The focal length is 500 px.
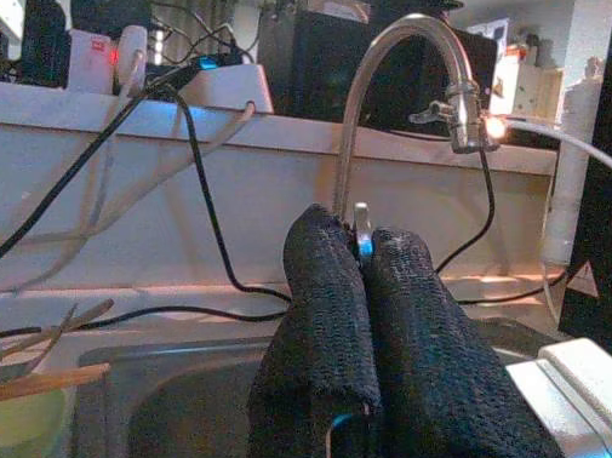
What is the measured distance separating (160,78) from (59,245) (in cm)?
19.2

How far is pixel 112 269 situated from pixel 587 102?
57.2 centimetres

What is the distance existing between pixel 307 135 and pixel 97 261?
257 millimetres

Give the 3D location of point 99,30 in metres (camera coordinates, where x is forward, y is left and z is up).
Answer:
(0.494, 0.212, 0.204)

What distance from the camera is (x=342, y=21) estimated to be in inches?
24.84

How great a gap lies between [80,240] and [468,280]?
0.507 m

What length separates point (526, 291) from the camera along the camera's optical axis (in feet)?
2.382

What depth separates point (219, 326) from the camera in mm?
531

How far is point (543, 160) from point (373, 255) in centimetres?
67.7

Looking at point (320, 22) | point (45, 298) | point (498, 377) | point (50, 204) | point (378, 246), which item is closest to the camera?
point (498, 377)

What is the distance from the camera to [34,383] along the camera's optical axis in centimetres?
23.4

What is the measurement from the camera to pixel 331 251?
8.6 centimetres

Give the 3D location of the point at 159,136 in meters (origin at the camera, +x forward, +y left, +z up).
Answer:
(0.478, 0.145, 0.092)

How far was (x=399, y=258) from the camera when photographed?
0.284 ft

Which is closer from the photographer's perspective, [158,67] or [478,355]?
[478,355]

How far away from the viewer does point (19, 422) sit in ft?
1.071

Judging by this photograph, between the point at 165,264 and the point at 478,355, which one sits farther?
the point at 165,264

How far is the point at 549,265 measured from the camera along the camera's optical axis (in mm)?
640

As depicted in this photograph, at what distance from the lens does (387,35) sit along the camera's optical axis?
0.449 meters

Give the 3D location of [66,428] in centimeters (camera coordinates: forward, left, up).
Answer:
(34.6, 17.0, -14.1)

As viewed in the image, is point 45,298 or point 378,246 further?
point 45,298

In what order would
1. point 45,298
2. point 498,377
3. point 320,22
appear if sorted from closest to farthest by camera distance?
point 498,377 < point 45,298 < point 320,22

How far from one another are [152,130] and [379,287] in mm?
439
